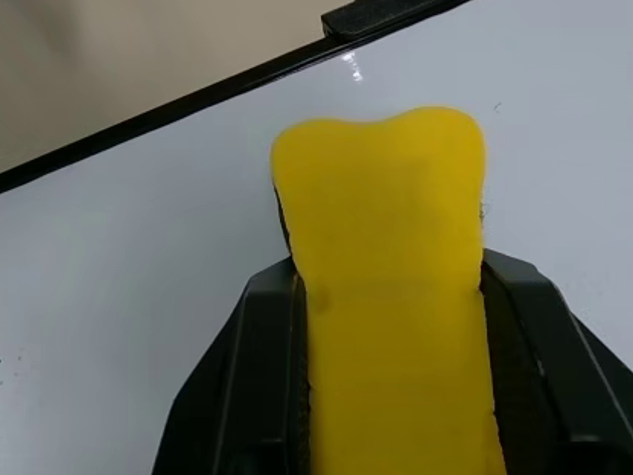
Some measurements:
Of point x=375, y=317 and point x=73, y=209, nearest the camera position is point x=375, y=317.
